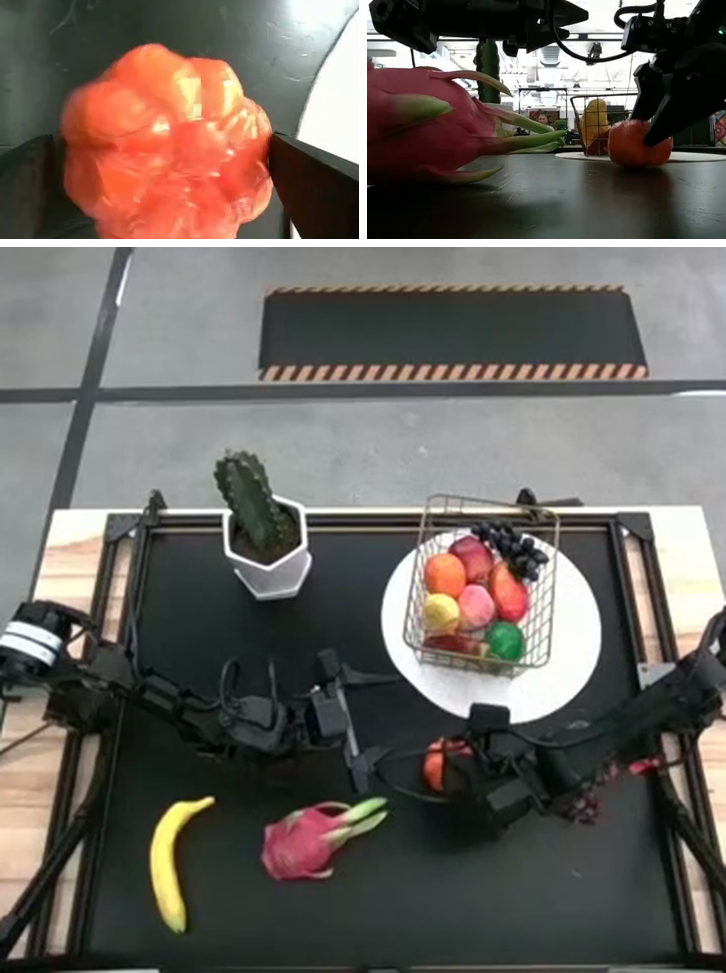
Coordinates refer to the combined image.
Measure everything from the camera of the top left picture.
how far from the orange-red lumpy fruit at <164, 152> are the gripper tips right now 0.3 in
